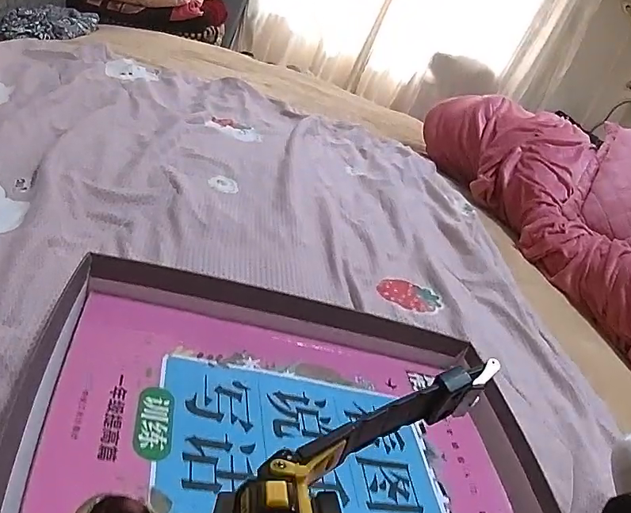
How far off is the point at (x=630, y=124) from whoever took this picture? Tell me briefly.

Maybe 275.0 centimeters.

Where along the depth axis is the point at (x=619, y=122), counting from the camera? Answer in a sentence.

It's 282.0 centimeters away.

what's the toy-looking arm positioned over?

It's over a pink and blue book with Chinese text on the cover.

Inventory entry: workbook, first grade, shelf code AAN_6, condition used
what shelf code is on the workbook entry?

AAN_6

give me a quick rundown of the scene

A shallow dark-edged box sits on a bed with a pink and blue Chinese book inside it, and a black and yellow toy-like arm reaches across it. The bed has a pale pinkish cover with strawberry and white patches, and a bunched pink quilted item lies on the right. A bright curtained window is in the background.

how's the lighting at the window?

Very bright, blown out

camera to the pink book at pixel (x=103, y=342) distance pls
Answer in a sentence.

I'd say 26.8 centimeters.

